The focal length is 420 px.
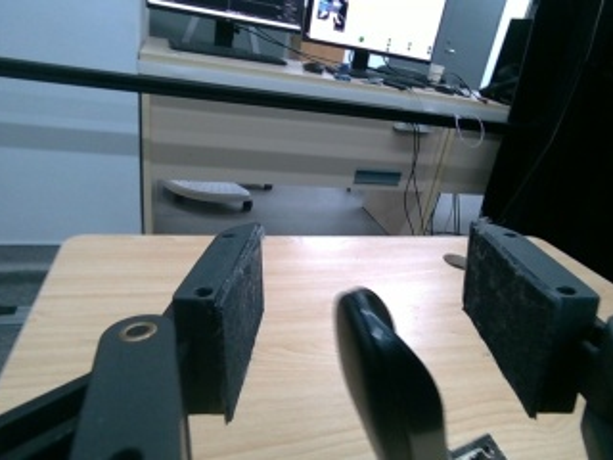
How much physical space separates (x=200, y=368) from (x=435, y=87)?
1.920 m

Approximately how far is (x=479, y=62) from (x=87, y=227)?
253.5 cm

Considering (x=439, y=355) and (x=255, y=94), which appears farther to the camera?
(x=255, y=94)

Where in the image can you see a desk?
[299, 89]

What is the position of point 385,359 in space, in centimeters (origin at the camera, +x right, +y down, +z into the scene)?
(1.9, 3.1, 10.0)

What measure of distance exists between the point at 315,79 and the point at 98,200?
0.842m

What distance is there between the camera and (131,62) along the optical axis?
126.0 cm

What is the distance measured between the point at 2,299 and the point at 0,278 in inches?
4.79

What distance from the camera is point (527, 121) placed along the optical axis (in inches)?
57.49

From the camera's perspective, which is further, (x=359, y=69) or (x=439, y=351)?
(x=359, y=69)

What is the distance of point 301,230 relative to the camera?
200.9cm

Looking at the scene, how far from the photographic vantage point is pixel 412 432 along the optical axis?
9.9 centimetres

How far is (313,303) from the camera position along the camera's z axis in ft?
1.596

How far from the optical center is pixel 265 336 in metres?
0.423

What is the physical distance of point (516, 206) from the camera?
5.000 ft

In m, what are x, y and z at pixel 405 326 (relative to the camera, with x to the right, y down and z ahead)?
(0.113, 0.111, 0.471)

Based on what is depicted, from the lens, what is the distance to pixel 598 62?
1.295 m

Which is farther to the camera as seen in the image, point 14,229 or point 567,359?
point 14,229
